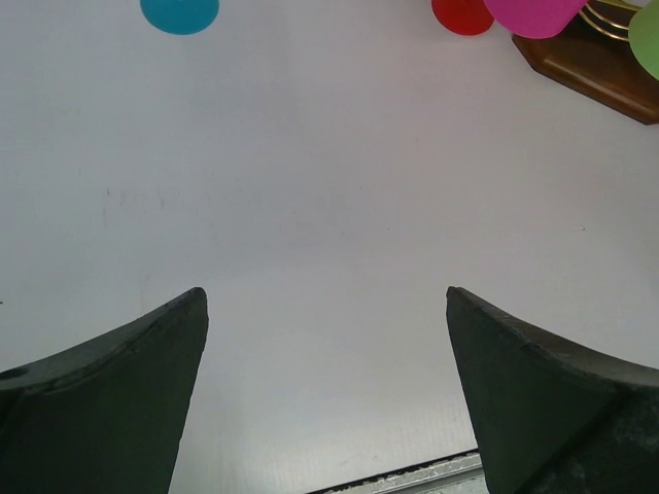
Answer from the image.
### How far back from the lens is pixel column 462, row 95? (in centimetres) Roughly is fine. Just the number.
42

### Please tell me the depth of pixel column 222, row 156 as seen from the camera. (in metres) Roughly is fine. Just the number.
0.37

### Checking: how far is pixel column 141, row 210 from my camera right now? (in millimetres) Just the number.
350

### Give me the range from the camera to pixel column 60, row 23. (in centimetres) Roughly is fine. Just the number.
37

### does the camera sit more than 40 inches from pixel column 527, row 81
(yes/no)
no

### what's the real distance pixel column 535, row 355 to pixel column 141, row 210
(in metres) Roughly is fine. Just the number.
0.34

